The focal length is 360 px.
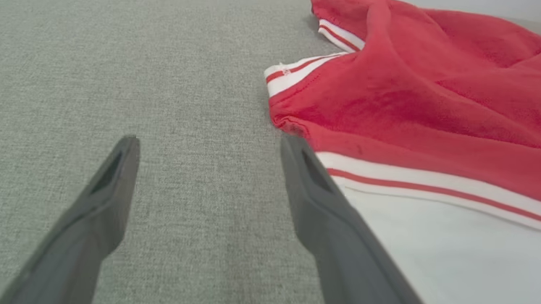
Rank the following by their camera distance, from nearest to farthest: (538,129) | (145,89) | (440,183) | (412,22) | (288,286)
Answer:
(288,286) < (440,183) < (145,89) < (538,129) < (412,22)

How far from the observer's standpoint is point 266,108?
9.14 inches

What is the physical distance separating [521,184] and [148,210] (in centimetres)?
19.3

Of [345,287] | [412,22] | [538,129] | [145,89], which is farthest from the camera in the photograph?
[412,22]

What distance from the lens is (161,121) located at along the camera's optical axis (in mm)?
207

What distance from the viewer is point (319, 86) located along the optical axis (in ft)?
0.707

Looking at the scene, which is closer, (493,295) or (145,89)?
(493,295)

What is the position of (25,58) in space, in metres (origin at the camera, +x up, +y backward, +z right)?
(0.069, -0.228, -0.179)

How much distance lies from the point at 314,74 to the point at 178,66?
3.86 inches

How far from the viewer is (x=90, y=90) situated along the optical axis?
0.215m

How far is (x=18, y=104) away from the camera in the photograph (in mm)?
195

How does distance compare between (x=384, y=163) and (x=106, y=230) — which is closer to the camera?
(x=106, y=230)

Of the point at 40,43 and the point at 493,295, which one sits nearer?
the point at 493,295

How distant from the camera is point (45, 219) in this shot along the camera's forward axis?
0.502 ft

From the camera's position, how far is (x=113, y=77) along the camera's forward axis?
0.228 metres

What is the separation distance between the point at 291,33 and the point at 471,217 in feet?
0.663

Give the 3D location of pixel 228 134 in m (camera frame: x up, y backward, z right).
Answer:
(0.010, -0.210, -0.025)

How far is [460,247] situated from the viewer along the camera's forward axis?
0.593 ft

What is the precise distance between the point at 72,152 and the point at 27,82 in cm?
7.8

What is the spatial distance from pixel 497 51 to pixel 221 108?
24.3 cm

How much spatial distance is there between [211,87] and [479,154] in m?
0.161

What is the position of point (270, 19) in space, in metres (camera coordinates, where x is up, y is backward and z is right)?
(0.126, -0.335, 0.000)

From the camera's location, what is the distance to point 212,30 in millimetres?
301
